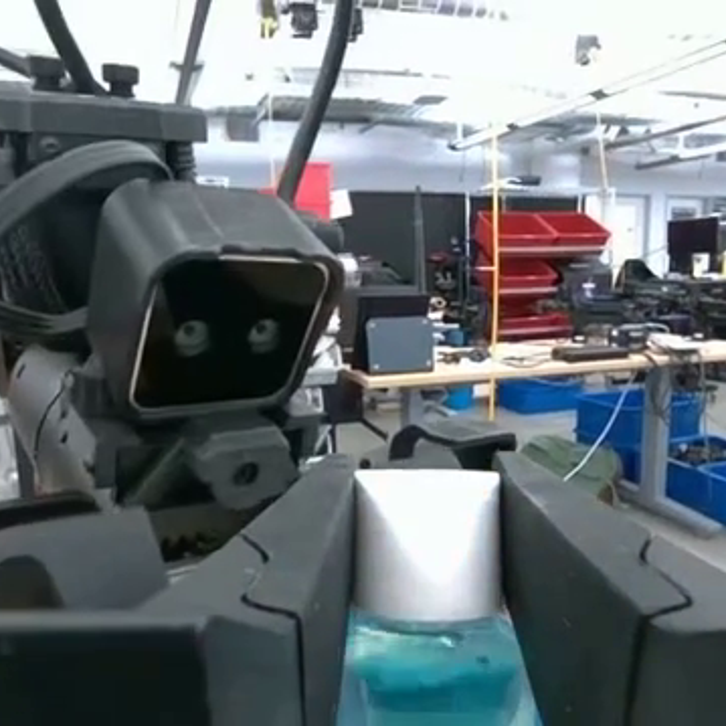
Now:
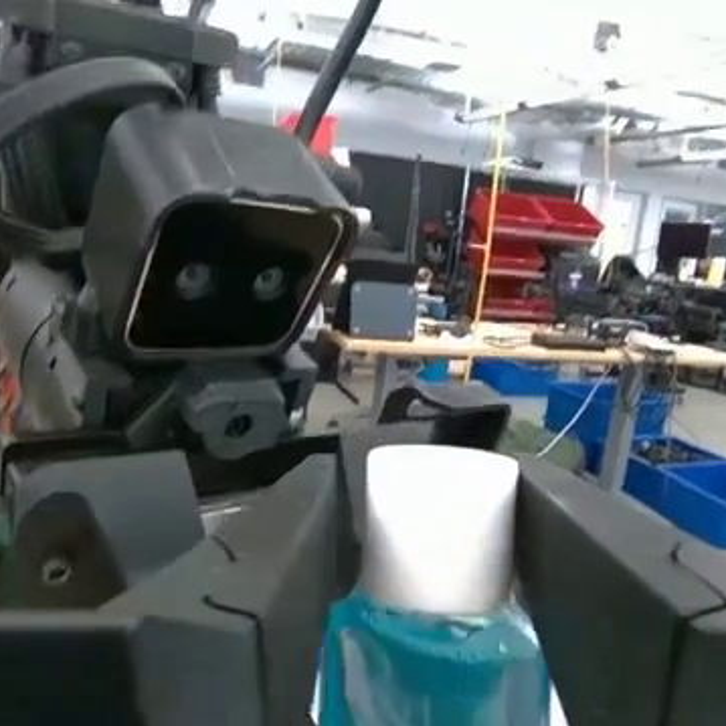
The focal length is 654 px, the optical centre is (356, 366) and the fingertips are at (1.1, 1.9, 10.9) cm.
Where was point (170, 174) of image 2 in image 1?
[161, 240]
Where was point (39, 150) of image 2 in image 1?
[33, 242]
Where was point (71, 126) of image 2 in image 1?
[62, 214]
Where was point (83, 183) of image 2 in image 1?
[80, 266]
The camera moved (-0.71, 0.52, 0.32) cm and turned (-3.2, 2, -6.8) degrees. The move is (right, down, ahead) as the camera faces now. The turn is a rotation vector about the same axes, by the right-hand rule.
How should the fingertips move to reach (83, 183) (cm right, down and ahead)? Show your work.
Match in image 1: (80, 266)
Lens distortion: too large to triangulate
Depth ≈ 17.2 cm
Right of the camera = (x − centre x) × depth / focal length = (83 − 356) × 17.2 / 654 = -7.2 cm
Down from the camera = (y − centre y) × depth / focal length = (183 − 366) × 17.2 / 654 = -4.8 cm
Offset = (right, down, depth) − fingertips = (-7.2, -4.8, 17.2) − (1.1, 1.9, 10.9) = (-8.3, -6.7, 6.3) cm
Is that point where the fingertips would close? no
